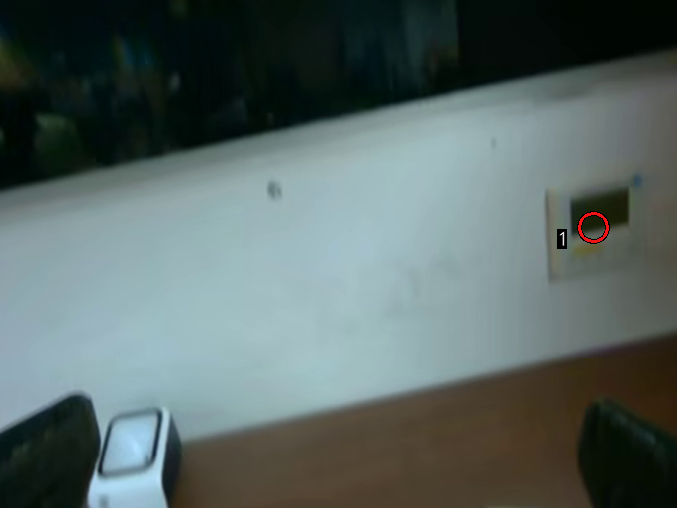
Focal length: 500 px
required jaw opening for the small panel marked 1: 0.12 meters.
